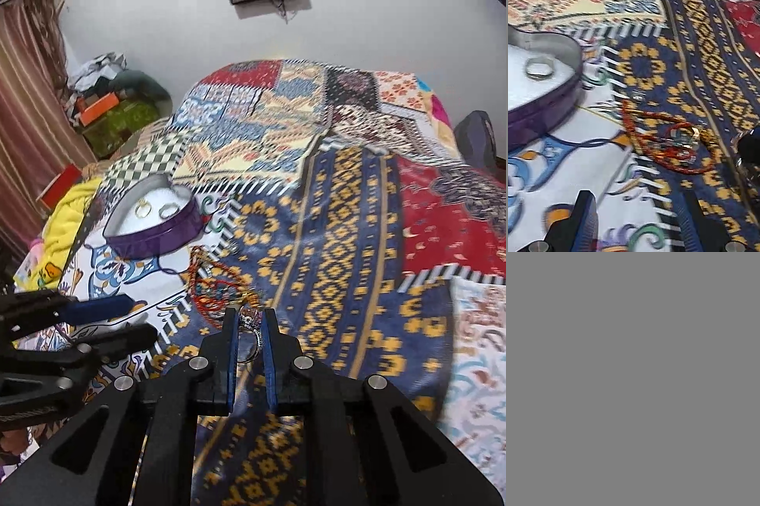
Point 692,149: how much farther than the heart-shaped tin @ 517,108?
(a) 0.022 m
(b) 0.049 m
Answer:
b
Point 714,5: how much farther than point 591,20?
(a) 0.092 m
(b) 0.032 m
(c) 0.054 m
Answer:
c
Point 569,33: how much farther than point 627,157?
(a) 0.014 m
(b) 0.042 m
(c) 0.029 m
(d) 0.020 m
Answer:
b
